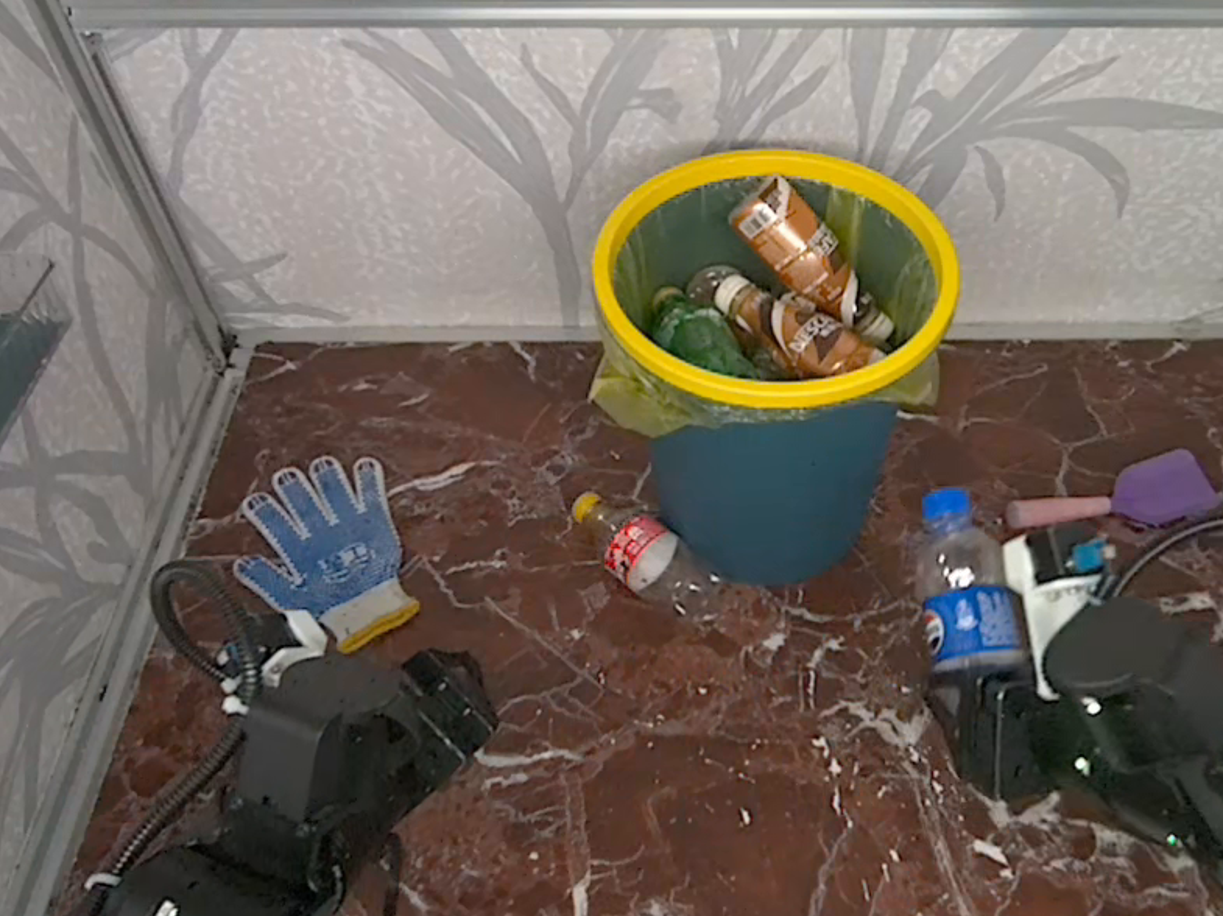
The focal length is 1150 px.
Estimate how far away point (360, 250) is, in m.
1.20
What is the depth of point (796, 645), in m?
1.01
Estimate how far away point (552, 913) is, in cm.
85.5
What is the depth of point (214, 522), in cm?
109.3
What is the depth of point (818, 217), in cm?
95.1
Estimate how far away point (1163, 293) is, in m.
1.26
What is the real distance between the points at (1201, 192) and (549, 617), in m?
0.78
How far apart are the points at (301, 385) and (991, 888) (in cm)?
83.2
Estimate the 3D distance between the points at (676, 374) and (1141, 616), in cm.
37.6
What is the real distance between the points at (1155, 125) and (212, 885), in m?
1.01
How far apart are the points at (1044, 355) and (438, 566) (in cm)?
66.6
